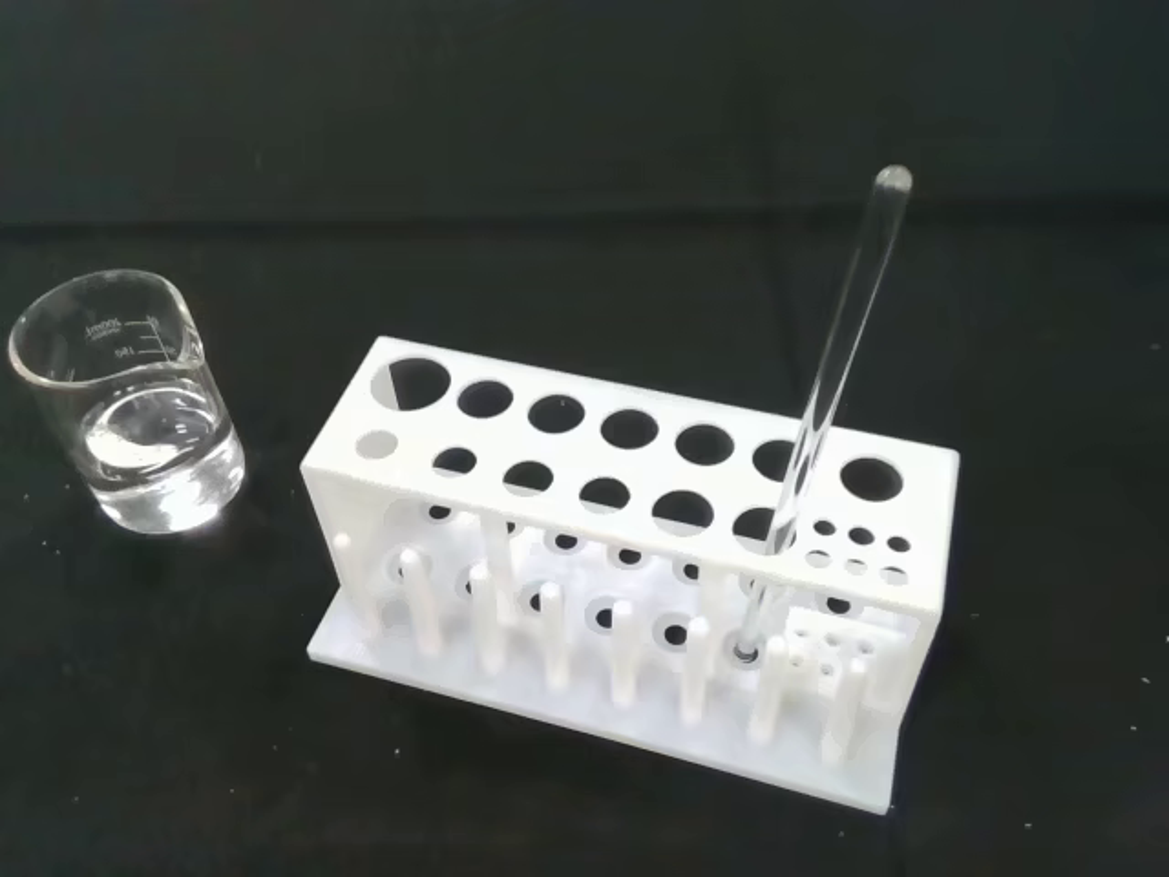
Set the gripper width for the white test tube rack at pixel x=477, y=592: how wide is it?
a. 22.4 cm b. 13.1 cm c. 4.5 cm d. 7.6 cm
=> b
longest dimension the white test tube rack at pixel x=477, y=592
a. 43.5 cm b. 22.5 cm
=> b
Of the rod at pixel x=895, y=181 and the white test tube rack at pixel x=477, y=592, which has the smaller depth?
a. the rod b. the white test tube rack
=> a
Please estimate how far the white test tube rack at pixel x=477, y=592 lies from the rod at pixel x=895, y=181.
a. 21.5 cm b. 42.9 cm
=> a
